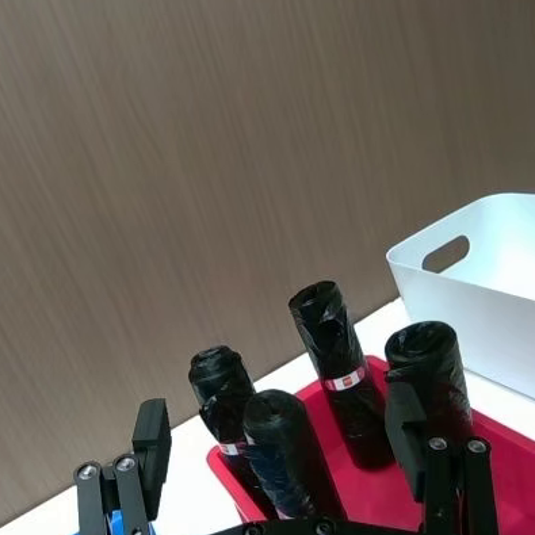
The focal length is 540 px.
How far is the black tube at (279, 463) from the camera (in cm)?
31.0
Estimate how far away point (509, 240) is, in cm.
63.1
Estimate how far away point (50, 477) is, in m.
0.535
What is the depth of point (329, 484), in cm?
31.8
